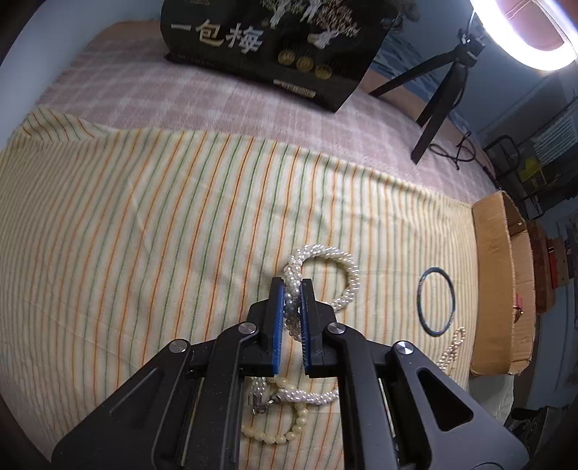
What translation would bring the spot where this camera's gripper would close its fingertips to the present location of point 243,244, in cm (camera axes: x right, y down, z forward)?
(-3.0, -2.4, 1.2)

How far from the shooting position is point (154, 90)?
161mm

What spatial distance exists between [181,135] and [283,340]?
0.169m

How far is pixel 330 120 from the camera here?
8.63 inches

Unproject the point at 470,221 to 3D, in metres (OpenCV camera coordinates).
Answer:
(0.272, -0.010, 0.254)

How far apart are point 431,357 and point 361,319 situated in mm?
103

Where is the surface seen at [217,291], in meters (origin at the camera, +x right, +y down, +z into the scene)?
(-0.044, 0.039, 0.127)

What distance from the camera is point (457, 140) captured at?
35.6cm

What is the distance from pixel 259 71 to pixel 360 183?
0.155m

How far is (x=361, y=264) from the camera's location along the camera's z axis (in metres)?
0.166

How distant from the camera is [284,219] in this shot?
158 millimetres

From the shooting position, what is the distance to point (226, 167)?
157 mm

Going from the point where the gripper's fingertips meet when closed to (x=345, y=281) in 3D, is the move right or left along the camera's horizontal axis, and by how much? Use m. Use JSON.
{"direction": "right", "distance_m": 0.042}

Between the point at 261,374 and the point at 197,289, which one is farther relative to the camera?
the point at 197,289

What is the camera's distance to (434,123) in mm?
221

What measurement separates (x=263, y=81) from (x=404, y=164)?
18.7 centimetres

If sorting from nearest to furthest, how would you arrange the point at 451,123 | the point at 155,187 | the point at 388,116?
the point at 155,187, the point at 388,116, the point at 451,123

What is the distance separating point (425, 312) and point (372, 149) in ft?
0.578

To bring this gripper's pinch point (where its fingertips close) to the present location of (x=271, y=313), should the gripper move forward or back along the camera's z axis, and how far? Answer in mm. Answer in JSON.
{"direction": "back", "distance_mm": 43}

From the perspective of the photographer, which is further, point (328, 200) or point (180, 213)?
point (328, 200)

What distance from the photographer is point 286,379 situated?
0.120 metres

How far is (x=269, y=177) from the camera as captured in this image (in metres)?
0.165

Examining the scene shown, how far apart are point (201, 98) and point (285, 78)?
0.287ft

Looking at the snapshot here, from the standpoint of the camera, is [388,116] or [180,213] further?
[388,116]

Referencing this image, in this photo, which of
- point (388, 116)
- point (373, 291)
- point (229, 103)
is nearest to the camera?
point (373, 291)

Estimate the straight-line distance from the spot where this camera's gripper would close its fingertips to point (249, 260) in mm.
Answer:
31

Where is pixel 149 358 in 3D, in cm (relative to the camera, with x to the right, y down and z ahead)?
(-8.5, 7.9, 9.7)
